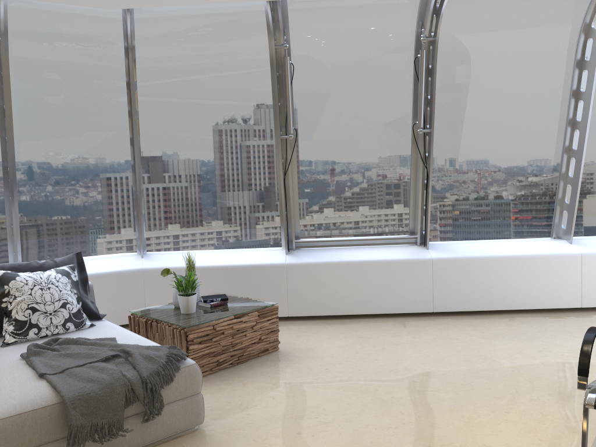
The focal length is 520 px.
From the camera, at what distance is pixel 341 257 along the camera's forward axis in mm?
5546

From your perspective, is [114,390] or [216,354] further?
[216,354]

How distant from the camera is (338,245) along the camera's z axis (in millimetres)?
5793

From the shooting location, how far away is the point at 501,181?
223 inches

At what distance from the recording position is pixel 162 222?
5.93 meters

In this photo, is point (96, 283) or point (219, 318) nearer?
point (219, 318)

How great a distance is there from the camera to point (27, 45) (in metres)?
4.79

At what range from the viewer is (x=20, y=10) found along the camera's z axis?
4.55m

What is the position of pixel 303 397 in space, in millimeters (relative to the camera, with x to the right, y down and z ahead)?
(38, 1190, 3534)

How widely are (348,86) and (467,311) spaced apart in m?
2.75

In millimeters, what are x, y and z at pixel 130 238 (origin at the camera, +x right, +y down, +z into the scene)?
(-1933, 171, 5941)

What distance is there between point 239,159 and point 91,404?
346 centimetres

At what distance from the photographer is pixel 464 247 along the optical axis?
563 centimetres

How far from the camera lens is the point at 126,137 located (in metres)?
5.54

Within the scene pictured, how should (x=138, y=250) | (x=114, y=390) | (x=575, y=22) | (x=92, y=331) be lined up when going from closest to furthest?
1. (x=114, y=390)
2. (x=92, y=331)
3. (x=575, y=22)
4. (x=138, y=250)

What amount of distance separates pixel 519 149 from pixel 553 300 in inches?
64.0

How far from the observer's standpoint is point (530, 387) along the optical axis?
140 inches

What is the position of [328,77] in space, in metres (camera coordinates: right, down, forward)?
(0.32, -1.50, 5.32)

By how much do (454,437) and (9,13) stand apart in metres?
4.87

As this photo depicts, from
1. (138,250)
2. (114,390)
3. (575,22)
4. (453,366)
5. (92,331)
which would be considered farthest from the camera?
(138,250)

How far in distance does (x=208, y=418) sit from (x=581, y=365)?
2.15 metres

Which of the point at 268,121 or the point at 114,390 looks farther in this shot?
the point at 268,121

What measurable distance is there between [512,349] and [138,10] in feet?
14.9
